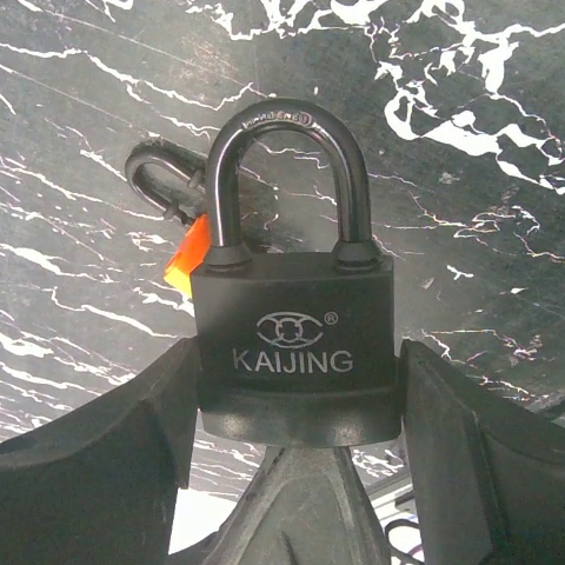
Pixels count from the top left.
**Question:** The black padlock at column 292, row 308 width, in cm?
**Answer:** 5

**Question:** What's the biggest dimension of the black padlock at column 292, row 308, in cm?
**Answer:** 9

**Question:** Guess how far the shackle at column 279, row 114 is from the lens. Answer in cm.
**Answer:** 11

